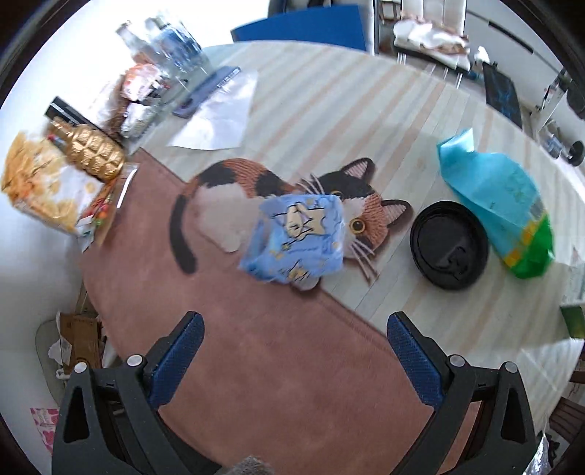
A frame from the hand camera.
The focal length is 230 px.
Not the pixel distance, the real one: how far is the cat-shaped mat near column 241, row 175 from the striped table near column 329, row 110?
1. 0.149 meters
2. 0.085 meters
Answer: 1
What's the straight distance from pixel column 343, row 267 over to the crumpled blue printed wrapper near column 296, row 239?
1. 0.054 meters
2. 0.017 meters
3. 0.031 meters
4. 0.095 meters
Answer: 1
Is the striped table near column 329, row 110 more remote from the camera than the crumpled blue printed wrapper near column 296, row 239?
1. No
2. Yes
Answer: 2
Distance of pixel column 370, row 145 relative to pixel column 460, row 158?
1. 0.113 meters
2. 0.231 meters
Answer: 1
is the camera less than 0.1 meters away from the cat-shaped mat near column 241, row 175
1. No
2. Yes
Answer: 1
If I'm looking through this camera, how far away is pixel column 129, row 107?
1. 0.348 meters
2. 0.184 meters
Answer: 1
